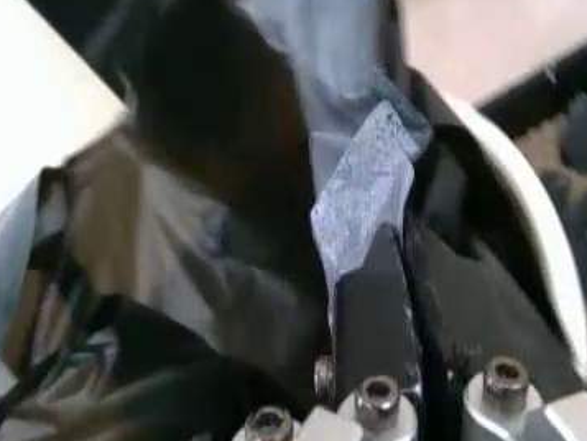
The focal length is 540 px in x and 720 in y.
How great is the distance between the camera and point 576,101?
48.5 centimetres

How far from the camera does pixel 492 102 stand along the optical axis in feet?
1.64

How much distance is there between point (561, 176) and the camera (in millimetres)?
476

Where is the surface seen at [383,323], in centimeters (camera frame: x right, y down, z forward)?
(1.8, 1.6, 10.7)

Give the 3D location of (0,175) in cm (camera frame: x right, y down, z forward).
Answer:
(-30.6, -3.5, 59.4)

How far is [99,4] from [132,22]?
0.93 inches

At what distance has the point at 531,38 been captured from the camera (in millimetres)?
464

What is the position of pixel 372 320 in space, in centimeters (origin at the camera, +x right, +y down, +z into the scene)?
(1.6, 1.5, 10.7)

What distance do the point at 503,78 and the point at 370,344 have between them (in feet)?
1.45

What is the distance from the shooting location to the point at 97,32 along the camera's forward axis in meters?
0.42

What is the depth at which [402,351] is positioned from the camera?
100 millimetres

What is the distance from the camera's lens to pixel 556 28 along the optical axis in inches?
17.98

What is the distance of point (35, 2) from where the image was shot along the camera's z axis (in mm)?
401

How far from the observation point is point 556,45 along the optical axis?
1.525 feet

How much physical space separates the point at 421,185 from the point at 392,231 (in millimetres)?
13
